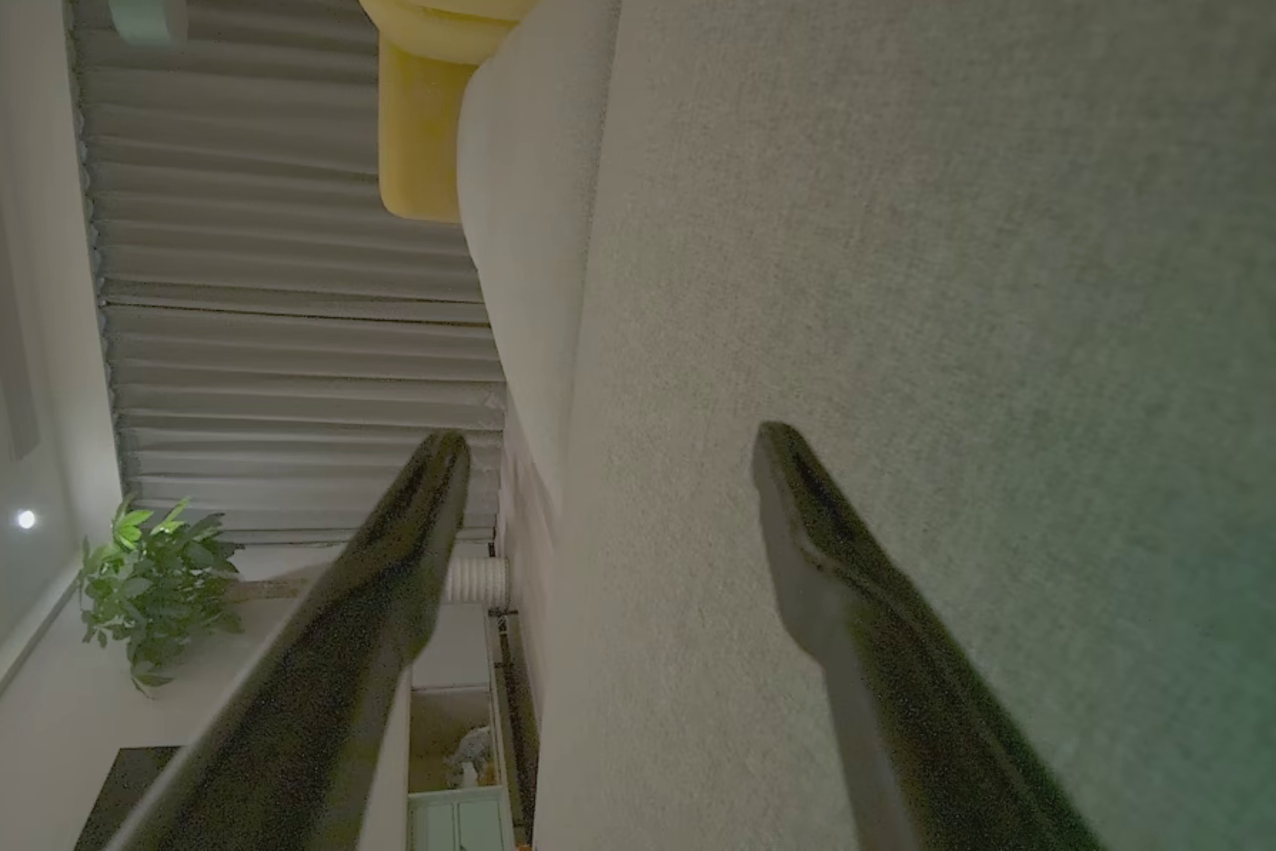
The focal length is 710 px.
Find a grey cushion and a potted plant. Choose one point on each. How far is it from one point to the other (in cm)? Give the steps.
Grey cushion: at (533, 234), depth ≈ 72.7 cm
Potted plant: at (164, 588), depth ≈ 309.3 cm
Offset across the image ≈ 212.1 cm
Depth offset = 309.3 - 72.7 = 236.6 cm
Straight-line distance = √(offset across the image² + depth offset²) = √(212.1² + 236.6²) = 317.8 cm
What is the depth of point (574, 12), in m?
0.634
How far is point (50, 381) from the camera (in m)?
3.528
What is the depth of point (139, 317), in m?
3.569
